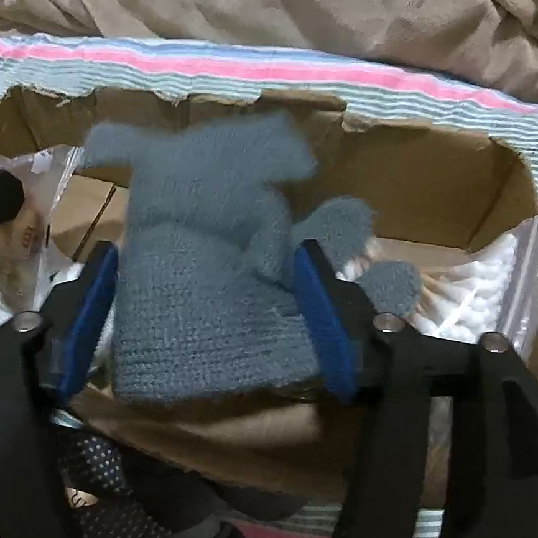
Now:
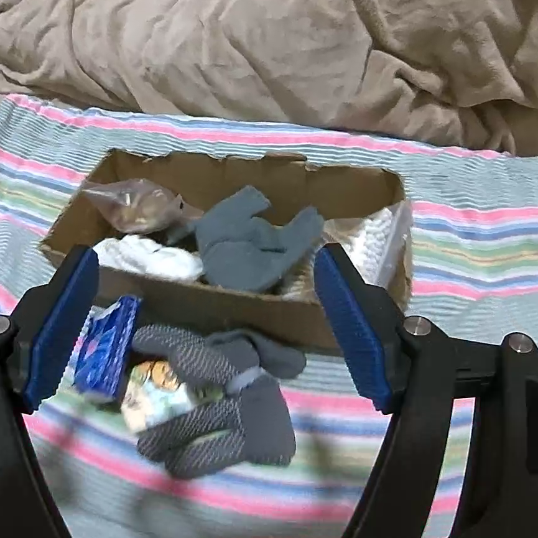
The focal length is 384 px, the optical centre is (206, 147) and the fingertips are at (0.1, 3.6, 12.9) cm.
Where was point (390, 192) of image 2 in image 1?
[495, 184]
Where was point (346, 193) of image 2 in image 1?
[415, 175]
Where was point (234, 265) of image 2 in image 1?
[190, 296]
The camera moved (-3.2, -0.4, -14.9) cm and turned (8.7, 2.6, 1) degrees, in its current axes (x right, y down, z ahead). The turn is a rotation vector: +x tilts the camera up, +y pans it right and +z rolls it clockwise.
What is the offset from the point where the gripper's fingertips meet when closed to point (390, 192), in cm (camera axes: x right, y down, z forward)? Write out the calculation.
Same point in image 1: (495, 184)
Lens distortion: too large to triangulate
Depth by eye ≈ 27.2 cm
Right of the camera ≈ 14.2 cm
Down from the camera ≈ 3.5 cm
From the fingertips = (right, down, depth) - fingertips = (14.2, 3.5, 27.2) - (0.1, 3.6, 12.9) = (14.1, -0.1, 14.3) cm
Between the fingers? no
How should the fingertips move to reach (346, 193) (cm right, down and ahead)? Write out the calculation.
Same point in image 1: (415, 175)
Lens distortion: too large to triangulate
Depth by eye ≈ 28.8 cm
Right of the camera ≈ 11.0 cm
Down from the camera ≈ 3.6 cm
From the fingertips = (right, down, depth) - fingertips = (11.0, 3.6, 28.8) - (0.1, 3.6, 12.9) = (10.9, 0.0, 15.9) cm
Between the fingers? no
